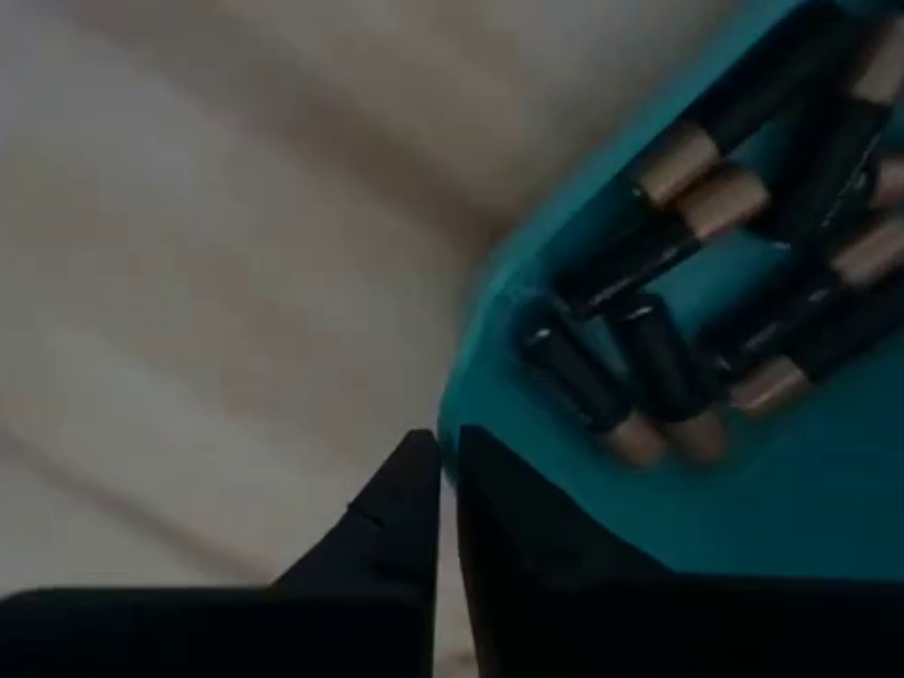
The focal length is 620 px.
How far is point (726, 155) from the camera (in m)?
0.138
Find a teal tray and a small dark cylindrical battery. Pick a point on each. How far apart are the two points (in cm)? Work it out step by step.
Teal tray: at (835, 500), depth: about 15.3 cm
Small dark cylindrical battery: at (667, 370), depth: about 15.6 cm
Offset in the image plane: about 5.3 cm
Depth offset = 15.6 - 15.3 = 0.3 cm
Straight-line distance = sqrt(offset in the image plane^2 + depth offset^2) = sqrt(5.3^2 + 0.3^2) = 5.3 cm
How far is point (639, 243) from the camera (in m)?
0.144
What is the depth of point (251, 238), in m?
0.158
